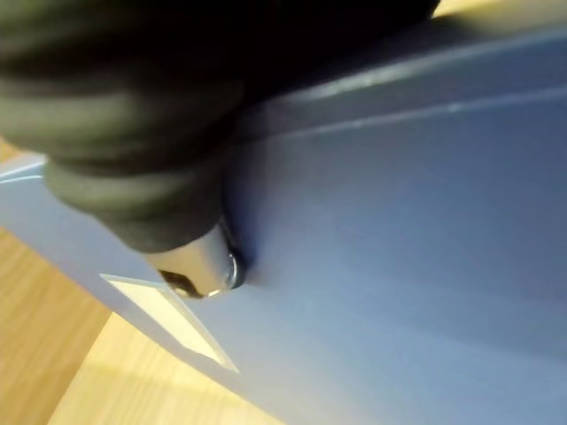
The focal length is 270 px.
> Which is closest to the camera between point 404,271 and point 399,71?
Point 399,71
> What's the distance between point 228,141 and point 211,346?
Approximately 6.7 inches
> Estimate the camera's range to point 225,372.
Approximately 8.1 inches
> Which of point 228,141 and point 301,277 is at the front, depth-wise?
Point 228,141
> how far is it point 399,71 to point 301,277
Approximately 2.5 inches
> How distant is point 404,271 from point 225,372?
Approximately 7.3 inches
